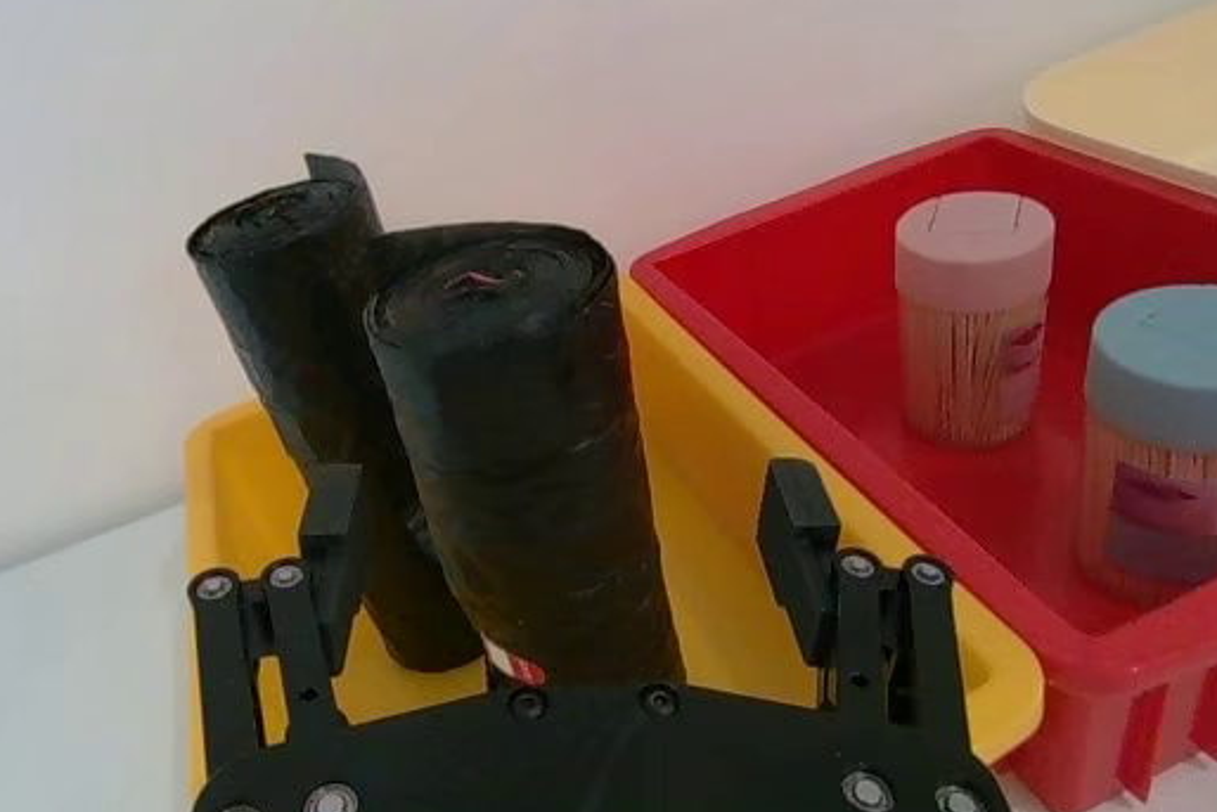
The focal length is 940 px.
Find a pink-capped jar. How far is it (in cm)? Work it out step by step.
Location: (976, 308)
Endpoints: (975, 192), (975, 446)
Span in pixels = 446 - 192 = 254 px
Real span: about 8.5 cm
Distance from the camera = focal length * real span / span in pixels = 940 * 8.5 / 254 = 31.5 cm
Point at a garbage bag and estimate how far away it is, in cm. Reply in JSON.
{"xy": [512, 429], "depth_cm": 15.8}
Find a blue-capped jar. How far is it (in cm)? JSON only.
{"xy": [1196, 439], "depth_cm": 22.1}
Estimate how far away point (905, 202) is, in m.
0.392
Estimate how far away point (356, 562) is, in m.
0.162
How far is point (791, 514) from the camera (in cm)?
16.0
